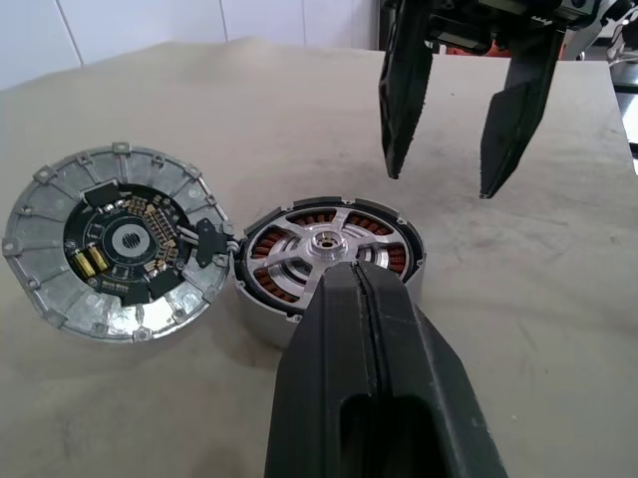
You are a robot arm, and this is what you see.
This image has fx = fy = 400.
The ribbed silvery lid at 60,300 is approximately 78 mm in width.
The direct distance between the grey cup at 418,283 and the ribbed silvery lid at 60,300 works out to 142 mm.
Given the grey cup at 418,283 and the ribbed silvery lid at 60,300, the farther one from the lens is the grey cup.
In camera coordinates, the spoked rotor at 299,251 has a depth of 176 mm.
